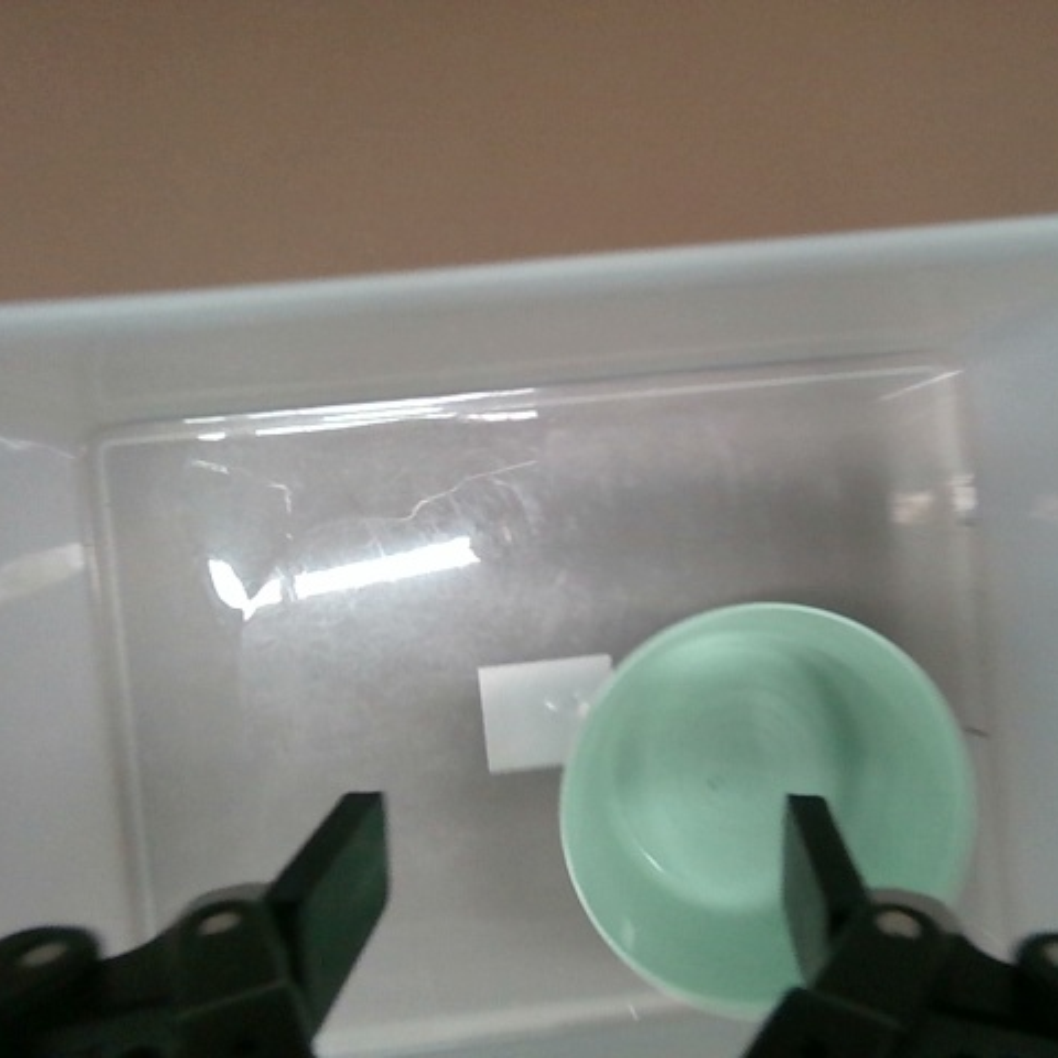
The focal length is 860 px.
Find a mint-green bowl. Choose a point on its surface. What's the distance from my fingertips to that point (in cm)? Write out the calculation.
Where the fingertips would meet: pixel (583, 861), depth ≈ 16.4 cm
Mint-green bowl: pixel (754, 704), depth ≈ 29.4 cm
Ahead = object depth − fingertip depth = 29.4 − 16.4 = 13.0 cm
Right of the fingertips ≈ 5.1 cm
Down from the fingertips ≈ -0.5 cm
Total distance = √(ahead² + right² + down²) = √(13.0² + 5.1² + (-0.5)²) = 14.0 cm
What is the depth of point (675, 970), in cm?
25.5
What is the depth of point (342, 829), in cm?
13.9
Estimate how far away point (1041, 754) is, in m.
0.278
